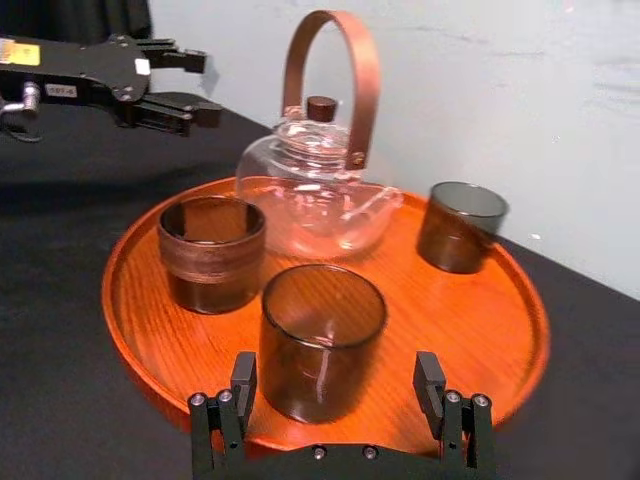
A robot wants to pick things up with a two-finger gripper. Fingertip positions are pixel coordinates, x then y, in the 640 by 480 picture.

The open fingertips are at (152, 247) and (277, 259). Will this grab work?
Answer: Yes

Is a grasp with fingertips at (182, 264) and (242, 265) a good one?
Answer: No

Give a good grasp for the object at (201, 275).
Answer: [[146, 256], [277, 252]]

